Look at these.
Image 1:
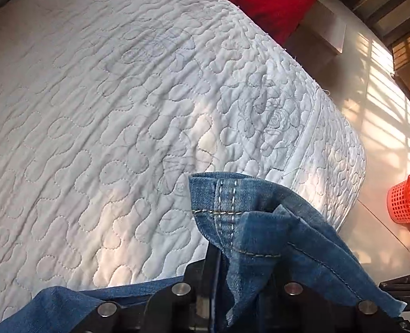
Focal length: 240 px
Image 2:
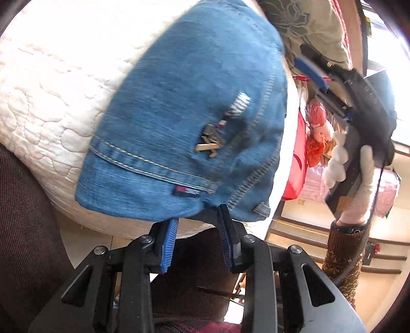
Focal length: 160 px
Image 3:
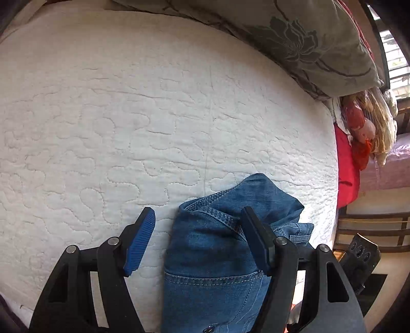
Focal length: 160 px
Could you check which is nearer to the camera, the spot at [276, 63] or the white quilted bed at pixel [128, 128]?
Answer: the white quilted bed at pixel [128, 128]
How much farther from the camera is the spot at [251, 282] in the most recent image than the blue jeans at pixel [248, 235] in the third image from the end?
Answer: 0.031 m
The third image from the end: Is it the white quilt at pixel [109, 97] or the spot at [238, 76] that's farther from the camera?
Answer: the spot at [238, 76]
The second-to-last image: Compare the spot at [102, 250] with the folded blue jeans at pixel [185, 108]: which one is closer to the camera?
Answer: the spot at [102, 250]
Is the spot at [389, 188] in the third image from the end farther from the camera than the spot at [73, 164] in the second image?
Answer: yep
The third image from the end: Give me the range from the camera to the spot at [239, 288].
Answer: approximately 0.081 m
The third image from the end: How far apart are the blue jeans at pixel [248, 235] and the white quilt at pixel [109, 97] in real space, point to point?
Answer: approximately 0.203 m
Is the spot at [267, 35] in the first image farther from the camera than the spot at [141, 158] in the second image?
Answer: yep
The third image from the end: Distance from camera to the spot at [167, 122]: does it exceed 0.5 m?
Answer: nope
